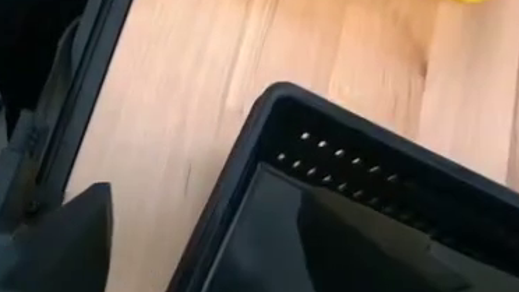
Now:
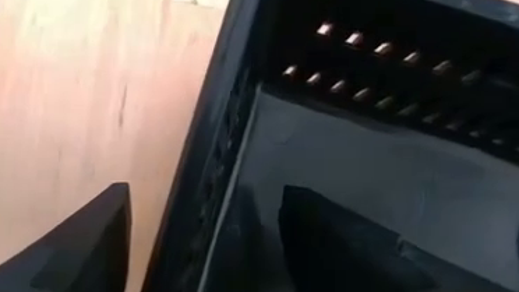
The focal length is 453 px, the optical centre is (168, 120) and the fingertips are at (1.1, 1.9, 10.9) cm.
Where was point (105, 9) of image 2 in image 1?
[178, 111]
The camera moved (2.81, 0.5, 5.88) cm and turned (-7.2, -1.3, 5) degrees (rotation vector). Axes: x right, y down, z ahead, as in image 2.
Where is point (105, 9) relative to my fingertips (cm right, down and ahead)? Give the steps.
In image 1: (178, 111)
Lens distortion: small
Without the rotation = (178, 111) rotated by (7.2, 1.3, -5) degrees = (185, 52)
Shift in x = 185 - 105 = 80 px
Pixels from centre = 185 - 168 = 17 px
Depth = (focal length * move right - pixels from centre * move ahead) / shift = (453 * 2.81 - 17 * 5.88) / 80 = (1272.93 - 99.96) / 80 = 1172.97 / 80 = 14.7 cm
Right of the camera = (x - centre x) * depth / focal length = (105 - 168) * 14.7 / 453 = -2.0 cm
Down from the camera = (y - centre y) * depth / focal length = (9 - 120) * 14.7 / 453 = -3.6 cm
Offset = (right, down, depth) - fingertips = (-2.0, -3.6, 14.7) - (1.1, 1.9, 10.9) = (-3.1, -5.5, 3.8) cm
Between the fingers? no
